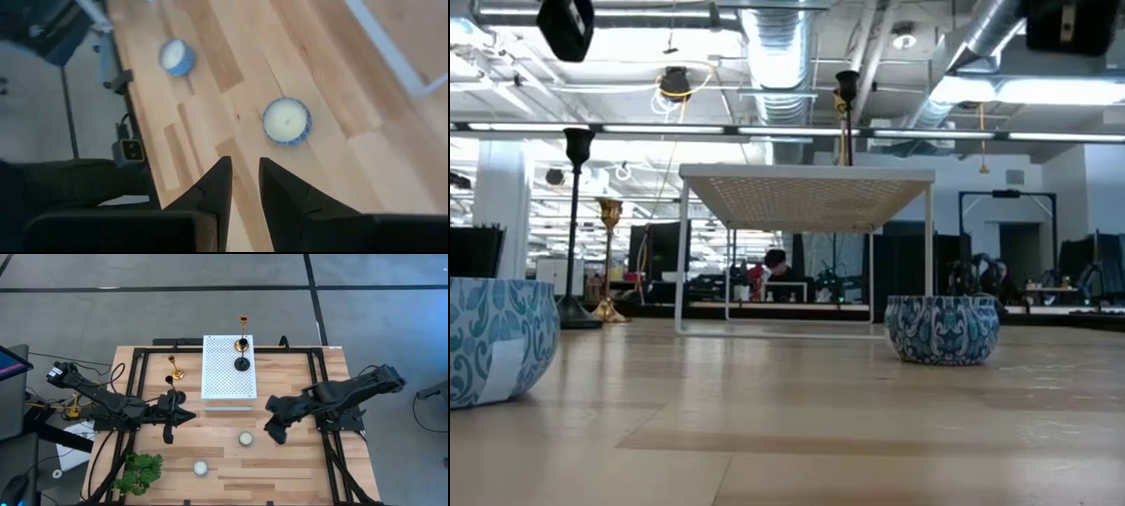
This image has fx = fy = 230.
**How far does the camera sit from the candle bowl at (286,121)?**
around 29.0 centimetres

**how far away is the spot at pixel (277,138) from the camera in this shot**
around 29.4 centimetres

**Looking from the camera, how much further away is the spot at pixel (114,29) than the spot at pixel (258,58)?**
around 17.1 centimetres

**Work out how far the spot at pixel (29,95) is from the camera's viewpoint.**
around 225.6 centimetres

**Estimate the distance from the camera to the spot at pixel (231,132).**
around 35.7 centimetres

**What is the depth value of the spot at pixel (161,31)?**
around 45.1 centimetres

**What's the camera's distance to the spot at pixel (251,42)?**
around 35.9 centimetres

